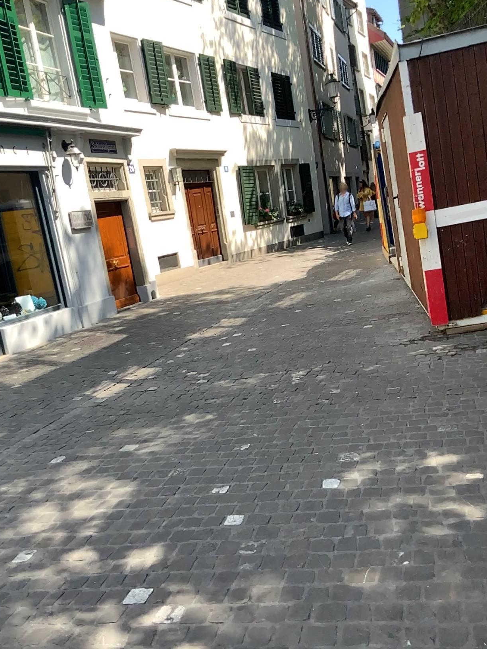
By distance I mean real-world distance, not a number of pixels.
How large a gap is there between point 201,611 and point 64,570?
0.80 m

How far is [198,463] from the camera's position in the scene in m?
3.71

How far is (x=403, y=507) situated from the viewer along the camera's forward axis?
8.93 feet

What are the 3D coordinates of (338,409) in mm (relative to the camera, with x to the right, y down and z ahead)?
(627, 565, 4163)

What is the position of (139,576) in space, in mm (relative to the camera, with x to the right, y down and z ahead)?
(-429, 1037, 2602)

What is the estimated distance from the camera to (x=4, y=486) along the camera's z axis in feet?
12.8

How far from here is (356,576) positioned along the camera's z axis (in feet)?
7.58

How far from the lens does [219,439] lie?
4.04 m

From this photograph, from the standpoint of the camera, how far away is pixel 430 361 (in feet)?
15.7

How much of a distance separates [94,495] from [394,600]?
1.93 meters

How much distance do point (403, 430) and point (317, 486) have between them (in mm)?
753

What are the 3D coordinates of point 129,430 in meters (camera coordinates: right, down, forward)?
(-0.81, 0.76, 4.55)

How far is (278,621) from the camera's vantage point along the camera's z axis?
215cm

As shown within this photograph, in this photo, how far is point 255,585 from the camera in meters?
2.39

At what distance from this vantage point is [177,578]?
8.29 feet
